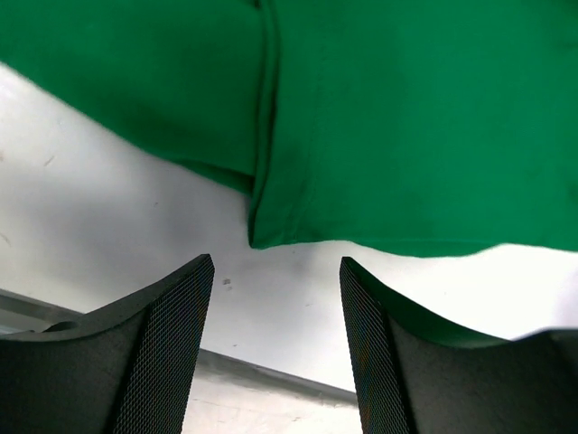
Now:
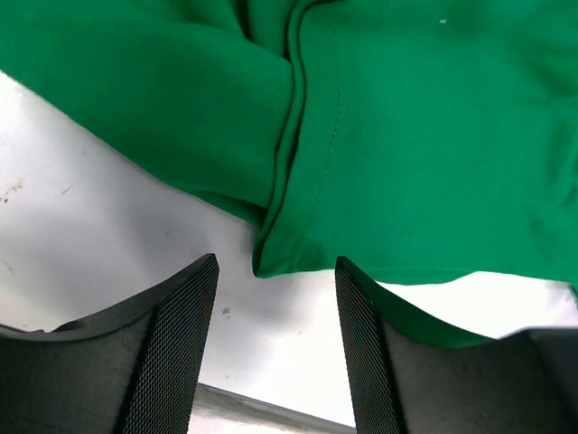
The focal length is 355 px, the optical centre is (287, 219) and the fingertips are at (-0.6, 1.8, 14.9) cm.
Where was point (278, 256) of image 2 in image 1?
[273, 227]
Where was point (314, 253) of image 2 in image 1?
[312, 224]
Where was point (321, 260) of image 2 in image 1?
[321, 231]
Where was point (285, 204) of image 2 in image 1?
[272, 173]
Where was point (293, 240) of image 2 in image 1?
[287, 210]
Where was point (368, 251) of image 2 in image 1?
[373, 220]
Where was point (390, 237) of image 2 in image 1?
[399, 205]
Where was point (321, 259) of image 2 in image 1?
[322, 230]
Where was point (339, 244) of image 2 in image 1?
[339, 214]
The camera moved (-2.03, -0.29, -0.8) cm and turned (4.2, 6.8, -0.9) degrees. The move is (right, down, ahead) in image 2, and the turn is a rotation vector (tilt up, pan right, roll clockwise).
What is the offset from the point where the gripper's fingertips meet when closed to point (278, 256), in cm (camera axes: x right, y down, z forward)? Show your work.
In image 1: (273, 227)
Lens distortion: small
With the camera's turn undone = (273, 227) rotated by (-4.2, -6.8, 0.9) degrees = (230, 253)
Parallax in x = 230 − 278 = -48 px
Pixels from centre = 230 − 287 = -57 px
Depth = (focal length × move right − pixels from centre × move ahead) / parallax = (355 × (-2.03) − (-57) × (-0.8)) / (-48) = (-720.65 − 45.6) / (-48) = -766.25 / (-48) = 16.0 cm
Right of the camera = (x − centre x) × depth / focal length = (278 − 287) × 16.0 / 355 = -0.4 cm
Down from the camera = (y − centre y) × depth / focal length = (256 − 219) × 16.0 / 355 = 1.7 cm
Offset = (right, down, depth) − fingertips = (-0.4, 1.7, 16.0) − (-0.6, 1.8, 14.9) = (0.2, -0.1, 1.1) cm
Between the fingers? maybe
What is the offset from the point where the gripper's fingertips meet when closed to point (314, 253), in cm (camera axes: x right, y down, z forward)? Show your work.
In image 1: (312, 224)
Lens distortion: small
With the camera's turn undone = (312, 224) rotated by (-4.2, -6.8, 0.9) degrees = (270, 250)
Parallax in x = 270 − 314 = -44 px
Pixels from centre = 270 − 287 = -17 px
Depth = (focal length × move right − pixels from centre × move ahead) / parallax = (355 × (-2.03) − (-17) × (-0.8)) / (-44) = (-720.65 − 13.6) / (-44) = -734.25 / (-44) = 16.7 cm
Right of the camera = (x − centre x) × depth / focal length = (314 − 287) × 16.7 / 355 = 1.3 cm
Down from the camera = (y − centre y) × depth / focal length = (253 − 219) × 16.7 / 355 = 1.6 cm
Offset = (right, down, depth) − fingertips = (1.3, 1.6, 16.7) − (-0.6, 1.8, 14.9) = (1.9, -0.2, 1.8) cm
Between the fingers? maybe
